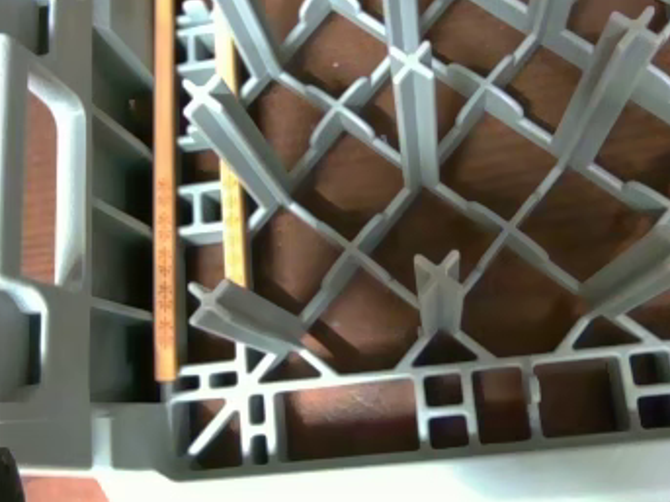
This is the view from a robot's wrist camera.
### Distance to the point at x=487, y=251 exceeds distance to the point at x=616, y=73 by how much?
6.6 centimetres

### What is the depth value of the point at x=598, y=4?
24.5 centimetres

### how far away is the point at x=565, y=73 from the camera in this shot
24.4 centimetres

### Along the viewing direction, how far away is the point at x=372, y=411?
22.4 centimetres

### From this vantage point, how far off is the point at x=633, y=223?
22.4 centimetres

